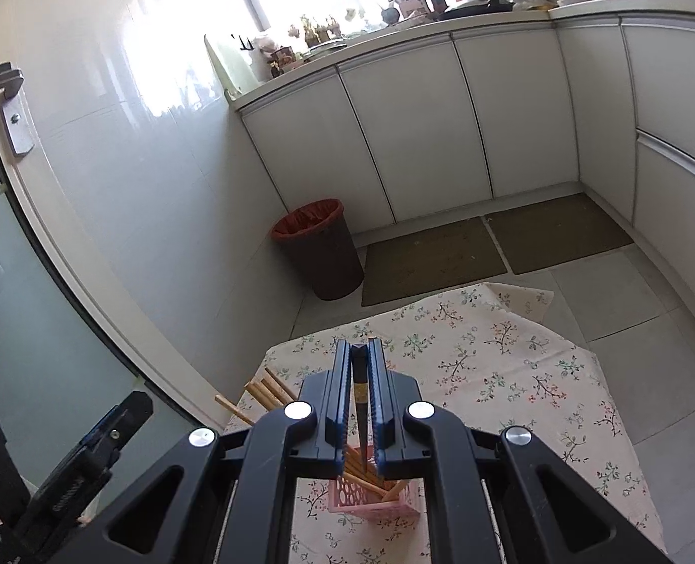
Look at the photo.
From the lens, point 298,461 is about 68 mm away.
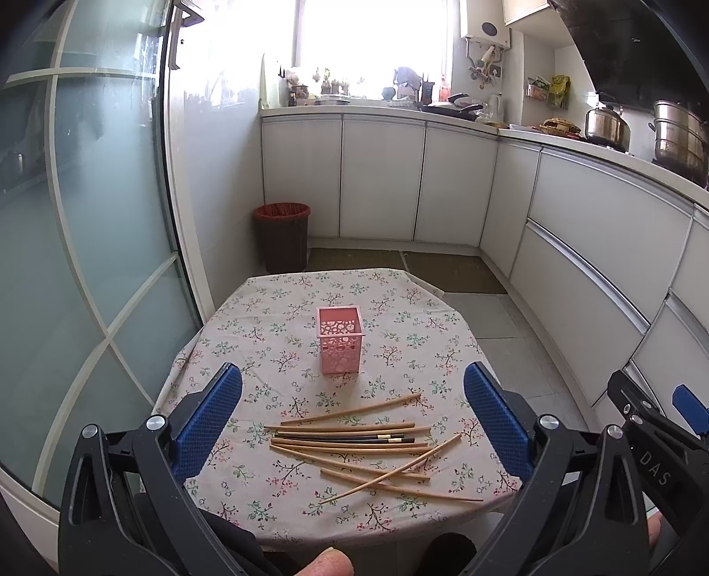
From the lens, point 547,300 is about 813 mm away.
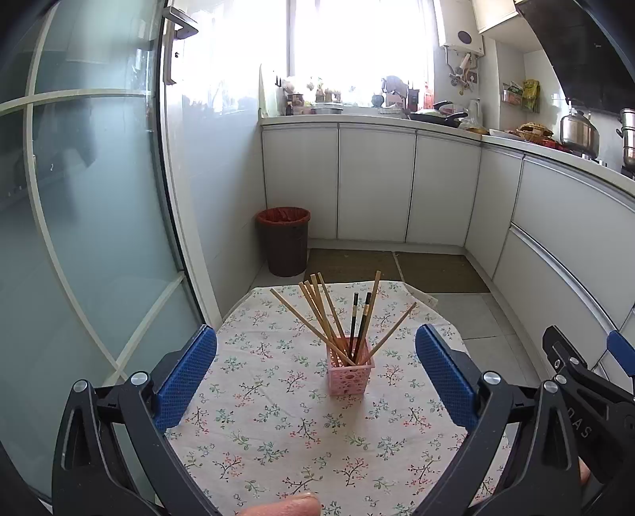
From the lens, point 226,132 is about 786 mm away.
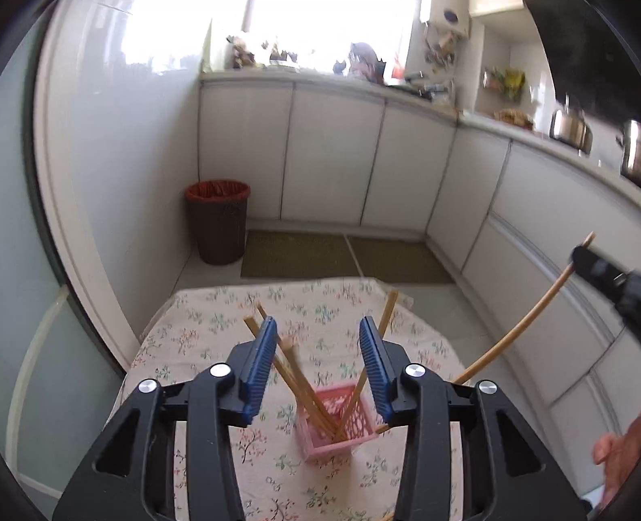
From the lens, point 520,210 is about 675 mm away.
